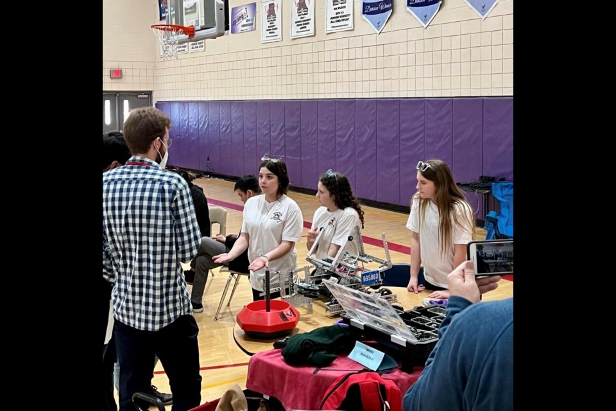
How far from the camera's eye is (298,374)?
9.82 ft

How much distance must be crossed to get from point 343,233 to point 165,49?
14.3m

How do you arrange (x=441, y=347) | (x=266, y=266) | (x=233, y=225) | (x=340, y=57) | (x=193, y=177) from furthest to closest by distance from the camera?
(x=340, y=57) → (x=233, y=225) → (x=193, y=177) → (x=266, y=266) → (x=441, y=347)

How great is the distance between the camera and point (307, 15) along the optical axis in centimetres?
1405

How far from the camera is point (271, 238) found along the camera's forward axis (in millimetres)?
5090

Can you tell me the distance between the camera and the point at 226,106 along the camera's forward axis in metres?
17.0

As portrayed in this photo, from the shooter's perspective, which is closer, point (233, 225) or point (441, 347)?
point (441, 347)

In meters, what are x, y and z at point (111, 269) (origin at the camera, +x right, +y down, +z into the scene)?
(-0.96, 0.31, 3.21)

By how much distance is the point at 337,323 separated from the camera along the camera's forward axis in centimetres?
332

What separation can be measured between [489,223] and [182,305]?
7.27 metres

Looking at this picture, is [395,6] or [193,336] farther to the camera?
[395,6]

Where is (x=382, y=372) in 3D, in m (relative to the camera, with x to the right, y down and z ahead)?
(0.33, 0.73, 2.90)

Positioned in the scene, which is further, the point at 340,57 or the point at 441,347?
the point at 340,57

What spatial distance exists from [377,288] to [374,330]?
1.29m

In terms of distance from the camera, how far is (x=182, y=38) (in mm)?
13930

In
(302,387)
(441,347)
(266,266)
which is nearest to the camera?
(441,347)

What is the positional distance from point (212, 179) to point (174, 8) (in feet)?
16.1

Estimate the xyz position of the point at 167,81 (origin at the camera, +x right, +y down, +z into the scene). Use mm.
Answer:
(-4222, -3722, 19766)

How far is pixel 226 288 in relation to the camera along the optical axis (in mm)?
6520

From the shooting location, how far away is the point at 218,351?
5.47m

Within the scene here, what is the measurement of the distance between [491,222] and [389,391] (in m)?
7.26

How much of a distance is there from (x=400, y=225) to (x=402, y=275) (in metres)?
6.41

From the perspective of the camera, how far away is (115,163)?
4.12m
